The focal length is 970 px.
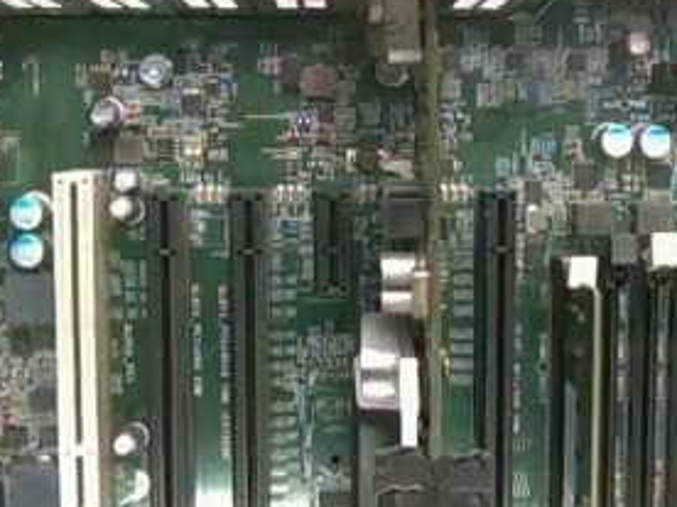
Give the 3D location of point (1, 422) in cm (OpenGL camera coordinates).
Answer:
(-8.4, -4.2, -24.6)

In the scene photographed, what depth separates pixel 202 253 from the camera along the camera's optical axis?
0.242 meters

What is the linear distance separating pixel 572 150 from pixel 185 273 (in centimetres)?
10.1

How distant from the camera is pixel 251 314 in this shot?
243 millimetres

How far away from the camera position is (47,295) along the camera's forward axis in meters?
0.239

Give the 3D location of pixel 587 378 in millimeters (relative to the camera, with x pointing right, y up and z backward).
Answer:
(62, -31, -241)

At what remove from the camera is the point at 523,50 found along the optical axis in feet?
0.779

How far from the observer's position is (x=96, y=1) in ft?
0.697

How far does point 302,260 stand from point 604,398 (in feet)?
0.274

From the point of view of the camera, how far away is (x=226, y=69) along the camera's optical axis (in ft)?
0.780

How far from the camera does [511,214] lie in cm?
23.5

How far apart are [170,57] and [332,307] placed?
0.243ft

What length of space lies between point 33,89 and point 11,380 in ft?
0.238

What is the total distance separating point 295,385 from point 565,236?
3.07 inches

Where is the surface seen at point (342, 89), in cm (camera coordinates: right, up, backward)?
(0.1, 4.1, -23.9)

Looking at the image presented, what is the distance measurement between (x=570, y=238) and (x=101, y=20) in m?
0.129

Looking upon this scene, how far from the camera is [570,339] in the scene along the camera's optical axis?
0.239 metres

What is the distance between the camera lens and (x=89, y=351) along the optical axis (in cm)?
23.5
